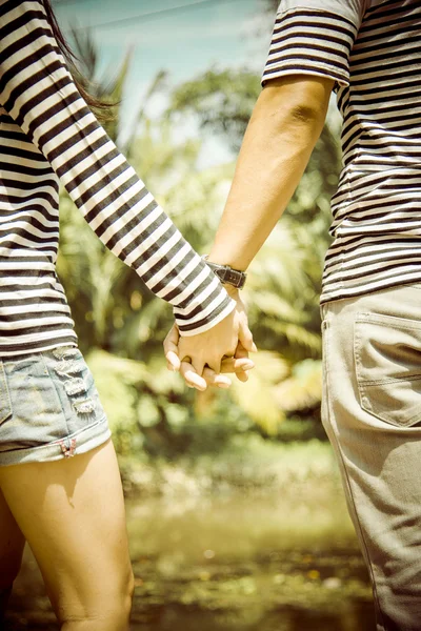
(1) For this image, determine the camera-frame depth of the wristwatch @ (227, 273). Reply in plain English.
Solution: Roughly 1269 mm.
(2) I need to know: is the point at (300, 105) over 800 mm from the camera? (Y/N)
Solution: Y.
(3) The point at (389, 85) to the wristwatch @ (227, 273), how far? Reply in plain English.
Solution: Just about 306 mm.
